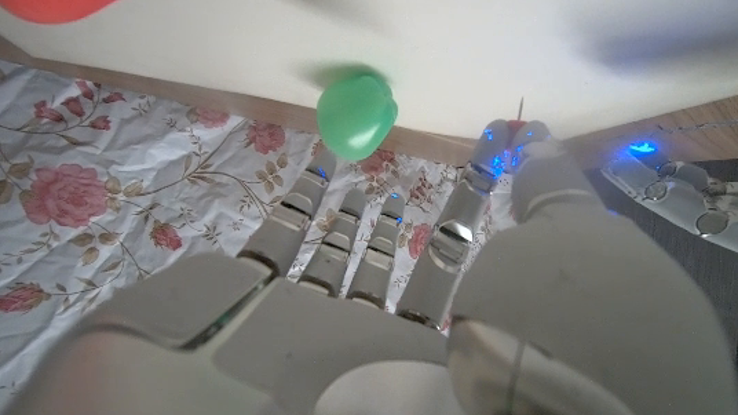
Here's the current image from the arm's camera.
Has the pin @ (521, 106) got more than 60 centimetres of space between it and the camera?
Nope.
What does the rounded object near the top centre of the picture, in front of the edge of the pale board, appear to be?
A small balloon
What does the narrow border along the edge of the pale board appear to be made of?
The border appears to be made of wood.
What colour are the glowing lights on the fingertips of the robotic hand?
Bright blue
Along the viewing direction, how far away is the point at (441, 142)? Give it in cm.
56.3
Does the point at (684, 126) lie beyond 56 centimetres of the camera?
Nope.
